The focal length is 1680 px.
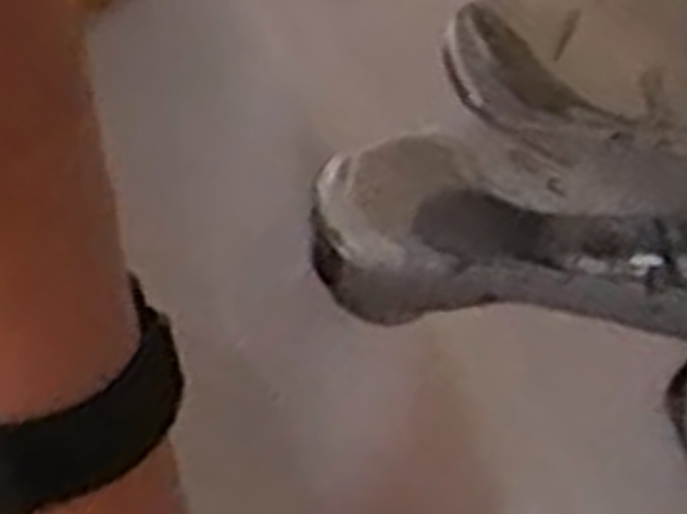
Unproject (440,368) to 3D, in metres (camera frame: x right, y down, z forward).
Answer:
(0.027, 0.031, 0.466)

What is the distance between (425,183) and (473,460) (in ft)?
0.556

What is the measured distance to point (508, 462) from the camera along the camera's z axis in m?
0.455

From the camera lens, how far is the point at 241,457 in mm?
524

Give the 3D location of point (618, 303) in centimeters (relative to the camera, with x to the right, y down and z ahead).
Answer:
(4.9, 0.8, 30.8)

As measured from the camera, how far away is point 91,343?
31.6cm

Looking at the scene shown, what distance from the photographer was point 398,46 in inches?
18.81

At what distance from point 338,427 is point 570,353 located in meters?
0.089

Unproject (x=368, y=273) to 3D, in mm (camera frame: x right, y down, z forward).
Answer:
(4, 3, 288)

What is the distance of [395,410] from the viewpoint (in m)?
0.481

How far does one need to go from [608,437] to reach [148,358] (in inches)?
5.65

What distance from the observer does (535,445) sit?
0.450 metres

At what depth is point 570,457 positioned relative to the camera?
44.6cm

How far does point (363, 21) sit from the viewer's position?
1.585 ft

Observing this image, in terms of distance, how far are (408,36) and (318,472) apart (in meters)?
0.133

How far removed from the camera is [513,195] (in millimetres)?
309
